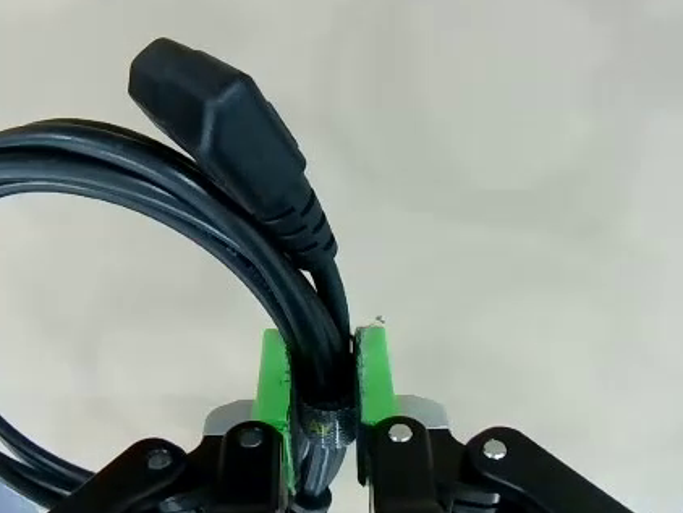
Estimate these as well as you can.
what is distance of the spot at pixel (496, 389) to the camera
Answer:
36.3cm.
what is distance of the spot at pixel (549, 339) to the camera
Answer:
34.2cm.
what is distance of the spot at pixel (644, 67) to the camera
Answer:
26.4cm.
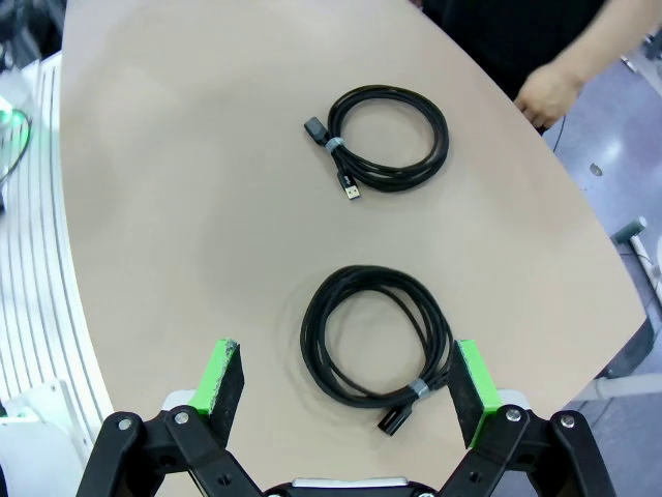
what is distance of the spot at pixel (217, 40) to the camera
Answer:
47.5cm.
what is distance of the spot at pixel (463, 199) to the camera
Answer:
39.4cm.
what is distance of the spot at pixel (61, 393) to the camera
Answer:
41.0cm.
